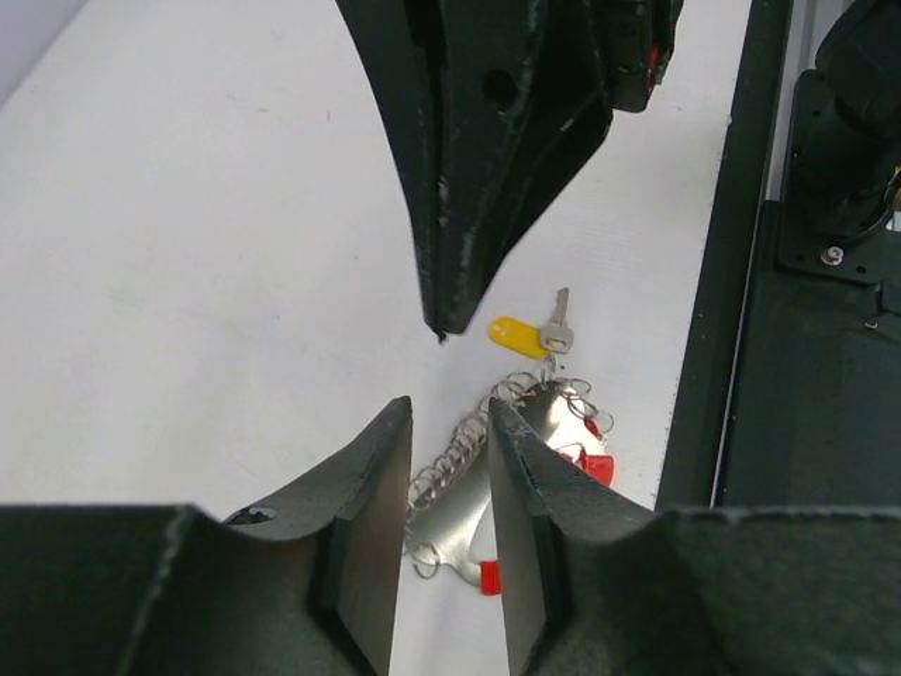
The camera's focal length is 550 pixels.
Query: Can you tell me the distance from the gripper's fingers to the silver key (cm)? Reply in plain English.
Result: The silver key lies roughly 26.5 cm from the fingertips.
